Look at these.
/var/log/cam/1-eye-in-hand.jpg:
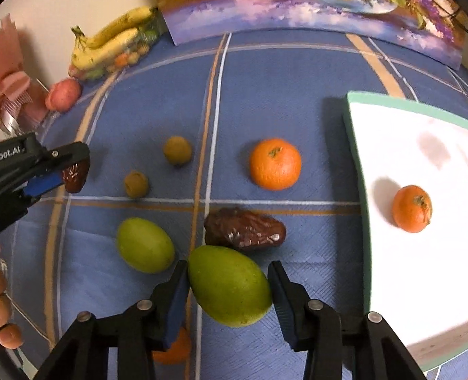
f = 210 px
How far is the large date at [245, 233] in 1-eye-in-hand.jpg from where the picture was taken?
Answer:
128 mm.
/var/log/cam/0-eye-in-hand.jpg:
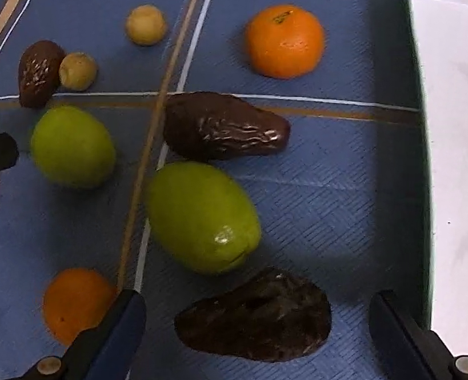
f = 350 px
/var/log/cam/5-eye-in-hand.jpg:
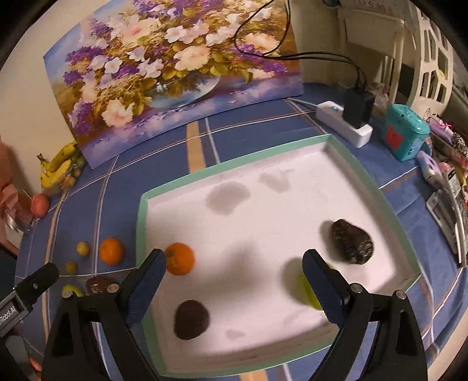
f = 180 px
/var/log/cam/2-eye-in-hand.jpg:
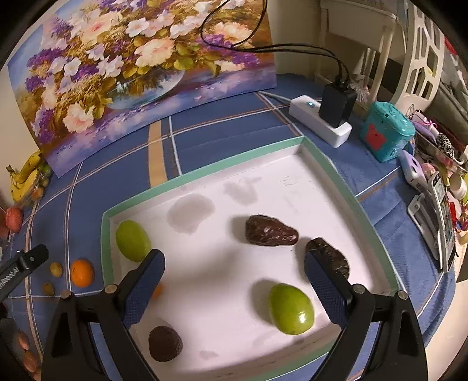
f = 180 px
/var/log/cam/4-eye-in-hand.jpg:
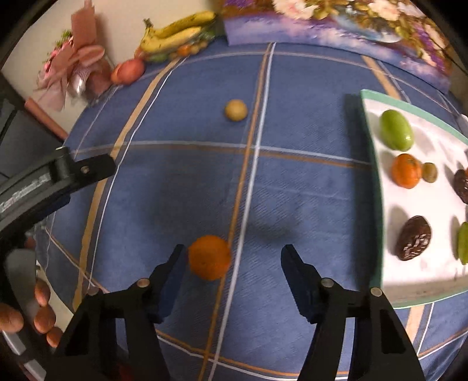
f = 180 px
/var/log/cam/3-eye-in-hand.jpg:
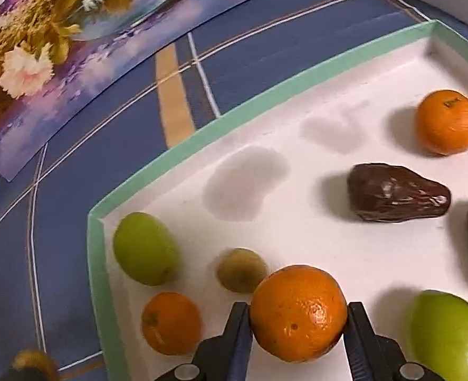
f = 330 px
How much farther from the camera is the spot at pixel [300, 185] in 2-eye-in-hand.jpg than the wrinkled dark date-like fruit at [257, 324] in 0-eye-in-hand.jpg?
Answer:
112 mm.
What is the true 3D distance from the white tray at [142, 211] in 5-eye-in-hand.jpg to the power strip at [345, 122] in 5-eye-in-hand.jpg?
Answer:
355 mm.
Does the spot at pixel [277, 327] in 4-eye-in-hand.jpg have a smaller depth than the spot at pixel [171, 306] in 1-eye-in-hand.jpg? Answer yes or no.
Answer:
No.
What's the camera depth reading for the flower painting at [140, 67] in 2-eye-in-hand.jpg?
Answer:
232 mm.
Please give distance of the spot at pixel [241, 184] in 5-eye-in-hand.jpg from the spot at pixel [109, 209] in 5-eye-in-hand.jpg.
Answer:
241 mm.
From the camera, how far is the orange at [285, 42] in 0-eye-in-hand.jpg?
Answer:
147 mm.
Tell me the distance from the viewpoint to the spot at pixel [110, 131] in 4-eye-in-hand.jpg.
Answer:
278 mm.
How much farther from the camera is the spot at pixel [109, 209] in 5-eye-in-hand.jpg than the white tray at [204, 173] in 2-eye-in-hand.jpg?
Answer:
58 mm.
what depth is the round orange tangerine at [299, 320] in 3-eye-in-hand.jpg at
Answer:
95 mm.
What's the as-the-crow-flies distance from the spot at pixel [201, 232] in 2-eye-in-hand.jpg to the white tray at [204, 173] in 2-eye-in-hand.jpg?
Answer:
70 mm.
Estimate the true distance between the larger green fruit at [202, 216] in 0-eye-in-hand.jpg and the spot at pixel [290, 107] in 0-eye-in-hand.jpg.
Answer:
75 mm.
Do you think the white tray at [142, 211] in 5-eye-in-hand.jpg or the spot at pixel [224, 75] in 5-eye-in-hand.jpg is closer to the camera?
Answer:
The white tray at [142, 211] in 5-eye-in-hand.jpg.
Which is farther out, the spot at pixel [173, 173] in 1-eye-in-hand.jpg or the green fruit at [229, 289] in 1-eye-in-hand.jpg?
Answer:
The spot at pixel [173, 173] in 1-eye-in-hand.jpg.
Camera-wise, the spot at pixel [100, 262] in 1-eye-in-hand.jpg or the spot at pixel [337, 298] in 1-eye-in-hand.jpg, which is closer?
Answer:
The spot at pixel [337, 298] in 1-eye-in-hand.jpg.
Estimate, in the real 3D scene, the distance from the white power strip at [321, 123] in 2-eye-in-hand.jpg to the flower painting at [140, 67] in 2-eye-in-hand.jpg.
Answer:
336 mm.
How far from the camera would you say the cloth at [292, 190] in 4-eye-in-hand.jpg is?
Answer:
156 mm.
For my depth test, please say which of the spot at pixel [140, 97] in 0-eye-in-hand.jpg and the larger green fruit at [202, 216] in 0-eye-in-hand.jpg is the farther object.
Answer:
The spot at pixel [140, 97] in 0-eye-in-hand.jpg.
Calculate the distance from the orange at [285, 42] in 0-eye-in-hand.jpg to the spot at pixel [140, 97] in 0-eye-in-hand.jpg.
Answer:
85 mm.
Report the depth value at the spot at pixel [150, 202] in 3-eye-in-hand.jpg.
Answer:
238 mm.
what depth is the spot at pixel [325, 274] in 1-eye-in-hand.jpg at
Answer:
130 mm.
